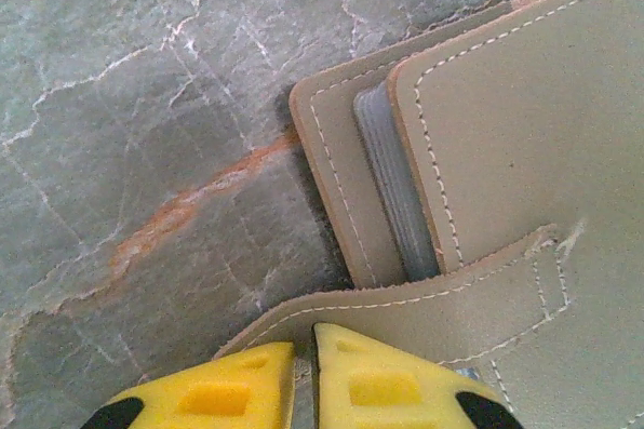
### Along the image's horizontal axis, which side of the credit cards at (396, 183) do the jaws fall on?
Left.

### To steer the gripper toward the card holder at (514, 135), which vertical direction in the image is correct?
Up.

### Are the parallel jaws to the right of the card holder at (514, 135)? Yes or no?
No.

